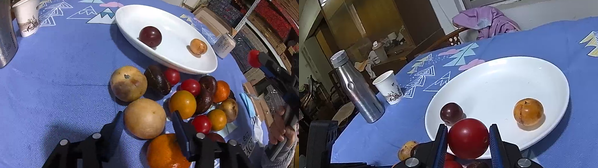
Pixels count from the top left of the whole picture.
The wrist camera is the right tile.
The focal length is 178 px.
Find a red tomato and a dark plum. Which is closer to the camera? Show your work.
Red tomato: at (468, 138), depth ≈ 11.5 cm
Dark plum: at (451, 113), depth ≈ 29.8 cm
Comparison: 11.5 < 29.8
Closer: red tomato
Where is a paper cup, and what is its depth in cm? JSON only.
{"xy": [388, 86], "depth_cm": 46.8}
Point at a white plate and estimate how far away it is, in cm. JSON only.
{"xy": [497, 72], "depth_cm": 39.6}
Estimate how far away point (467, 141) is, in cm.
11.5
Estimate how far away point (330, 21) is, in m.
1.499
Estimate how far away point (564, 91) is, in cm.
24.6
